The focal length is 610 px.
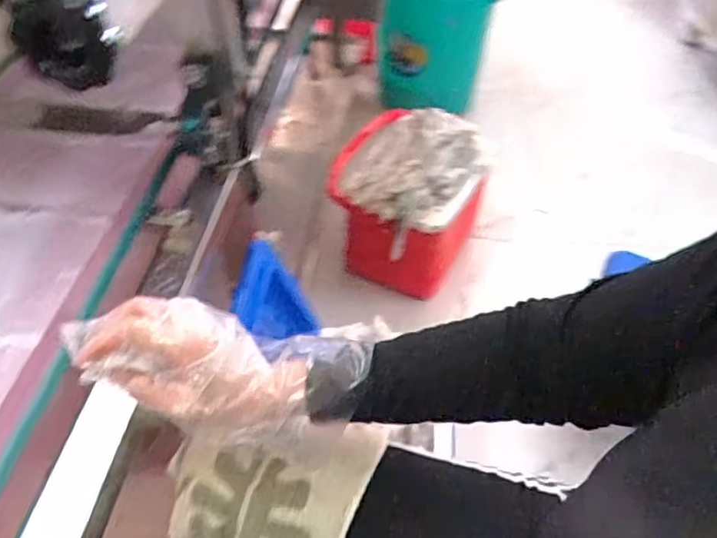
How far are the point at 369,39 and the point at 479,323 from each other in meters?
1.37

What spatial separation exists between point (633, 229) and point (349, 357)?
129.6 cm

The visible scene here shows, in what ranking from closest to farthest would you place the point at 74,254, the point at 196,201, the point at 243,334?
1. the point at 243,334
2. the point at 74,254
3. the point at 196,201

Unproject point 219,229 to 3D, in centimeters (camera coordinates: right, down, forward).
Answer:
(-18.1, -5.2, 79.9)

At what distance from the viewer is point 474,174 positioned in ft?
3.67

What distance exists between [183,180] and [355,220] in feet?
1.42

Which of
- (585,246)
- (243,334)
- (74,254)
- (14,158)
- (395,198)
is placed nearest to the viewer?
(243,334)

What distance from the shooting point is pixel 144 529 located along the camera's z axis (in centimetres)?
64.7

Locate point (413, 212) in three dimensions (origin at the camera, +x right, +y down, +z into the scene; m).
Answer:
(0.096, -0.098, 1.048)

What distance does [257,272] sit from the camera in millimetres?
790

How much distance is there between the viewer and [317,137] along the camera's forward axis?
1.53 metres

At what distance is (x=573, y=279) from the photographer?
1414 mm

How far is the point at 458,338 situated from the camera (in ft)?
1.46

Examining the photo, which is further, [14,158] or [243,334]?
[14,158]

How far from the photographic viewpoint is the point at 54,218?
0.61m

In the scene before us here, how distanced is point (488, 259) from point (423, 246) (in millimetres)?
228

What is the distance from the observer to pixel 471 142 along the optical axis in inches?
45.43

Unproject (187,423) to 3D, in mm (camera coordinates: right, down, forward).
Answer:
(-115, 104, 414)

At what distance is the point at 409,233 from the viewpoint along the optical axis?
3.647 feet

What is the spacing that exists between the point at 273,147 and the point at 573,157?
2.490 ft

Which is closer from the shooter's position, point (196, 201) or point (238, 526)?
point (238, 526)

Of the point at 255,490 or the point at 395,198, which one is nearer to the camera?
the point at 255,490

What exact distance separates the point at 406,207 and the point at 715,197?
3.242 feet
